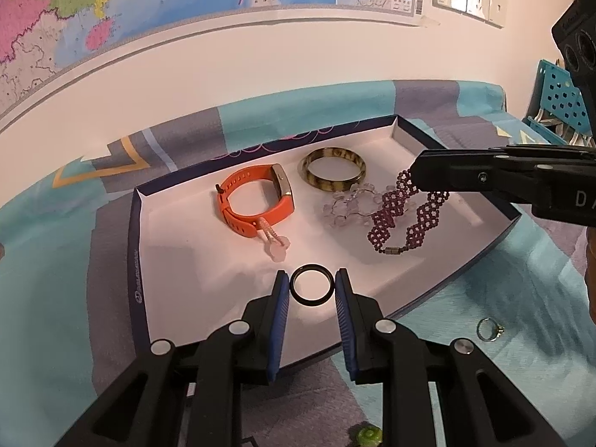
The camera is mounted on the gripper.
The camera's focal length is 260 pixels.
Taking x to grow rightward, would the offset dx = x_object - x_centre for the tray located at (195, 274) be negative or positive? Negative.
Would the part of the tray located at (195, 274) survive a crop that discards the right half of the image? Yes.
